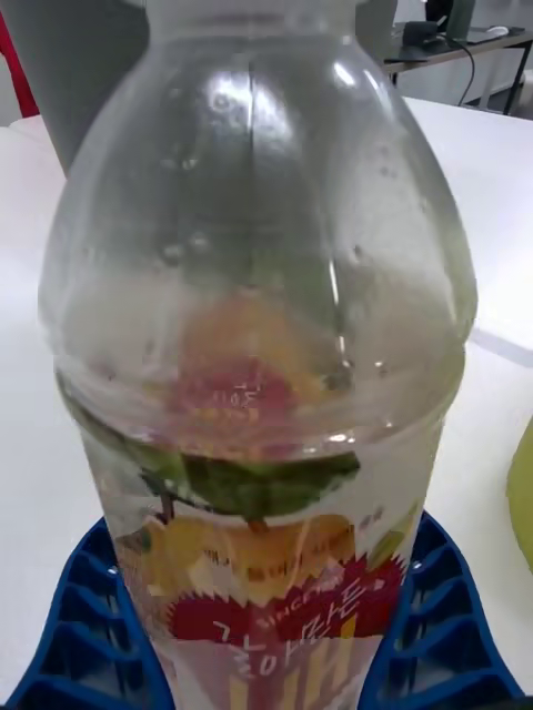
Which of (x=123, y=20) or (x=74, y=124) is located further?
(x=74, y=124)

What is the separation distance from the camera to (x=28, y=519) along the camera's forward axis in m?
0.20

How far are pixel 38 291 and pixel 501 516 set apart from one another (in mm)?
341

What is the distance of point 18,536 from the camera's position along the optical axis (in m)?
0.19

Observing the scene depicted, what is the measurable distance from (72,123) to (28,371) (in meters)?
0.15

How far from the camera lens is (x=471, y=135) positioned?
0.65 m

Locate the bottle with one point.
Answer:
[261,367]

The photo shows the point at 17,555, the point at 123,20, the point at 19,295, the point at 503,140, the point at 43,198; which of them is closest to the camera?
the point at 123,20

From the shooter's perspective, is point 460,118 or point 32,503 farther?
point 460,118

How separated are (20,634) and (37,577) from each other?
21mm

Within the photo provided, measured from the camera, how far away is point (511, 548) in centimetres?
19.3

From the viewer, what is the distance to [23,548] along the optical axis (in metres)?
0.19

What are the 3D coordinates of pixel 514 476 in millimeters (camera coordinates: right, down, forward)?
(119, 55, 203)

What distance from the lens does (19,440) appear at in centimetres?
23.0

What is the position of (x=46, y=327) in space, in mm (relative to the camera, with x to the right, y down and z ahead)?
(-151, -21, 304)

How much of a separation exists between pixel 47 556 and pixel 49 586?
1.3 cm

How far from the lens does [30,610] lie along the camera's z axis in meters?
0.17

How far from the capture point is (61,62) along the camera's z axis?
0.556 ft
